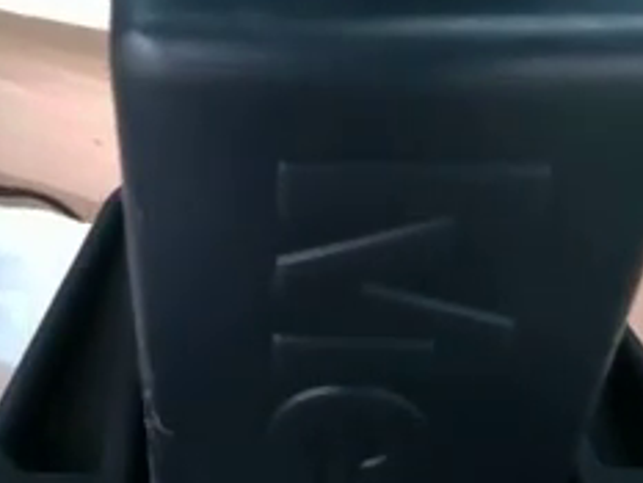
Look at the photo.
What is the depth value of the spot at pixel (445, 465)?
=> 3.0 inches.
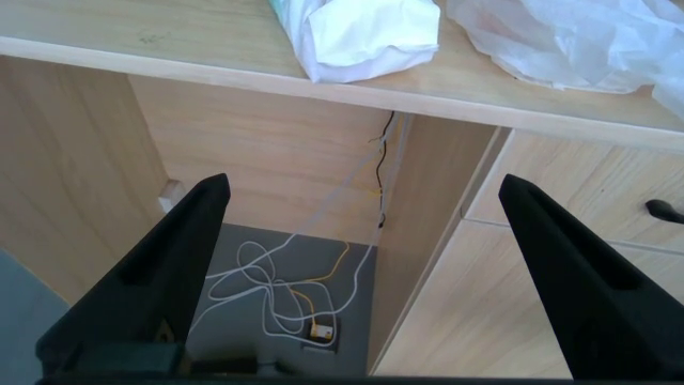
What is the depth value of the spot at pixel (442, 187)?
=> 19.2 inches.
